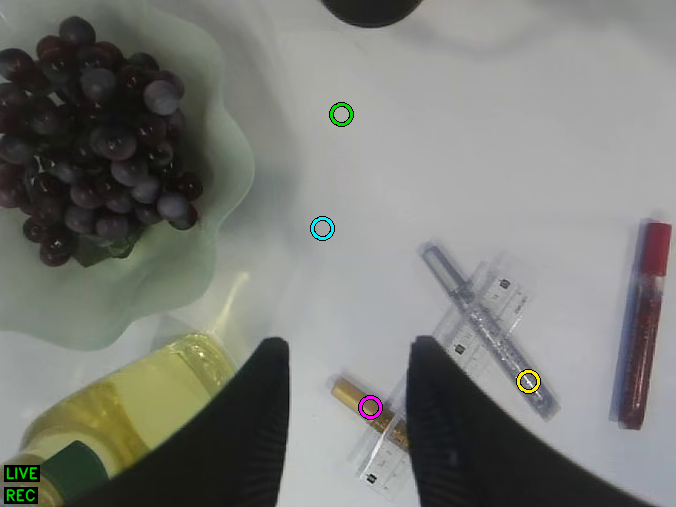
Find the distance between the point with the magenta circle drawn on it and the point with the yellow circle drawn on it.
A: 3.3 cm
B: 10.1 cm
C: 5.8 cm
B

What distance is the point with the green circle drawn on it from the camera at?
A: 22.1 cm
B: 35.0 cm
B

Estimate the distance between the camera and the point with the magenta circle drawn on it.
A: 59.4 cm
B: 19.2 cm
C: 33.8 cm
C

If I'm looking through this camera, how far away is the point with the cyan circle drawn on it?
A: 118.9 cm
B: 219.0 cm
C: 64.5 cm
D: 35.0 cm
D

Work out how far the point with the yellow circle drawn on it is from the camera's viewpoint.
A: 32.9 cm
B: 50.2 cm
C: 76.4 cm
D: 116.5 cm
A

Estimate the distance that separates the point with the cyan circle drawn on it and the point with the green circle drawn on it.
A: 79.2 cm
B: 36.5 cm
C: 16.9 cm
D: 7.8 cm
D

